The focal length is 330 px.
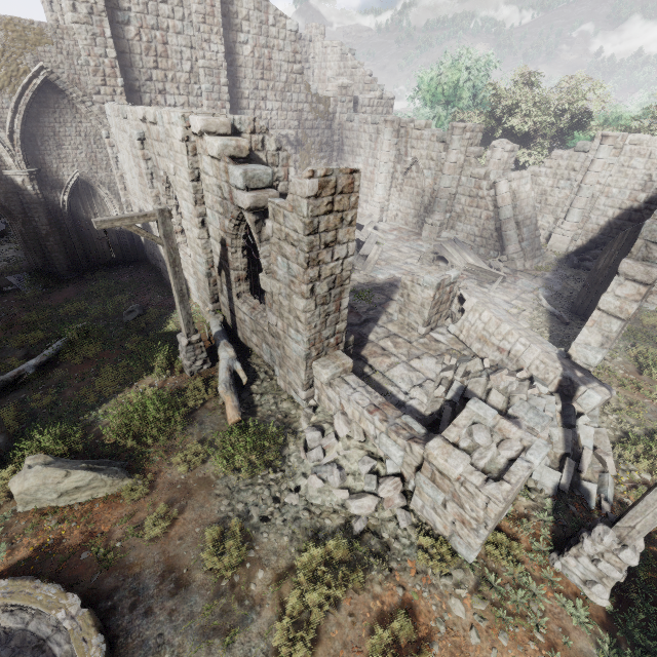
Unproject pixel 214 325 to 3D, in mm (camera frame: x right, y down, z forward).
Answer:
(-3958, -89, 11359)

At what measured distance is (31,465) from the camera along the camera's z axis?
6316mm

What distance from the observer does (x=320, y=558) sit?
567 cm

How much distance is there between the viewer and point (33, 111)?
13.5 m

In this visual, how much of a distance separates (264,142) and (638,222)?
18989 mm

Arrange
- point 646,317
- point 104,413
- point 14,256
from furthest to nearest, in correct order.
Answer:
point 14,256 > point 646,317 > point 104,413

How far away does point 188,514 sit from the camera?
6.32m

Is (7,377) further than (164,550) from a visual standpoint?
Yes

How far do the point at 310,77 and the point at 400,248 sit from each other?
72.7 feet

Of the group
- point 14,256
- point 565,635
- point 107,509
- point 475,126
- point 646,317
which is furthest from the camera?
point 14,256

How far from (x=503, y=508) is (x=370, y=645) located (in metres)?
2.73

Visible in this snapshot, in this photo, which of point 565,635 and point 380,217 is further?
point 380,217

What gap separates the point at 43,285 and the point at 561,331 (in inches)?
867

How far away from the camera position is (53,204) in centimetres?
1514

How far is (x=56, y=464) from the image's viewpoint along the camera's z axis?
6.24 meters

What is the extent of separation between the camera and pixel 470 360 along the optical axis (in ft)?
32.6

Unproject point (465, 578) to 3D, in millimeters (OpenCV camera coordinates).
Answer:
(2298, 4191, 5508)

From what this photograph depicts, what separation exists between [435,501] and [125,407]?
7.38 meters

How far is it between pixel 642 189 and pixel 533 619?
2024 cm

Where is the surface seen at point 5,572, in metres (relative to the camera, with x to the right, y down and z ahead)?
(-5.41, 4.08, 5.50)

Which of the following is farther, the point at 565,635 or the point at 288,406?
the point at 288,406

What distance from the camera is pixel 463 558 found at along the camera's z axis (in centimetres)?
567

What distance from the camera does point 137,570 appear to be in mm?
5535
